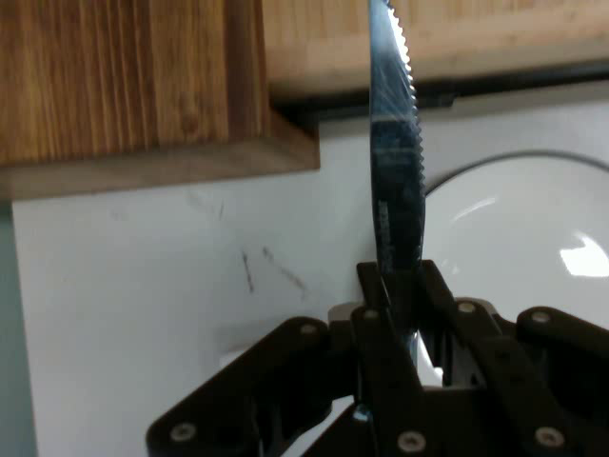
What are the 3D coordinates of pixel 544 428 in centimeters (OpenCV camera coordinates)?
(3.8, 3.2, 9.3)

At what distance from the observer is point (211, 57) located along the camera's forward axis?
254 mm

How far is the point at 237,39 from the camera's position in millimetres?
252

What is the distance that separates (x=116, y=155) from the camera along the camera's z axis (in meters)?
0.271

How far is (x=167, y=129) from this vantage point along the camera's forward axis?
259mm

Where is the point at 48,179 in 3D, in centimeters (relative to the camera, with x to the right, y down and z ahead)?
(-14.6, -2.8, 33.1)

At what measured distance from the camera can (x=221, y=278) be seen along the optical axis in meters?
0.400

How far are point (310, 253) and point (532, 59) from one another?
0.182m

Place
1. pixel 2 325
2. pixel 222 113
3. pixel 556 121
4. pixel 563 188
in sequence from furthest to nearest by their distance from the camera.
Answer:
pixel 2 325
pixel 556 121
pixel 563 188
pixel 222 113

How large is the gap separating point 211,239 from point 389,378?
11.89 inches

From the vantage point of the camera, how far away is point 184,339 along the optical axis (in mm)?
405

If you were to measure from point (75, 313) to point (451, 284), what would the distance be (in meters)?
0.269

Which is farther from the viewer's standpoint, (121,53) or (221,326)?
(221,326)

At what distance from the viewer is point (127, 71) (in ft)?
0.862

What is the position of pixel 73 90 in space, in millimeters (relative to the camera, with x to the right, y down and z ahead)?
(-107, -63, 268)

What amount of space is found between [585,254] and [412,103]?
0.731 ft

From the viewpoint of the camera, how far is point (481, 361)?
0.116 meters

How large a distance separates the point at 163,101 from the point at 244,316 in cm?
18.2

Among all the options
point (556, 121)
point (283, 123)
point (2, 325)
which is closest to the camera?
point (283, 123)

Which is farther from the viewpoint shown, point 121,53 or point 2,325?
point 2,325

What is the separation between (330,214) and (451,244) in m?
0.081

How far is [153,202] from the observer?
1.349 ft

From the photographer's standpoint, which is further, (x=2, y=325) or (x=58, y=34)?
(x=2, y=325)
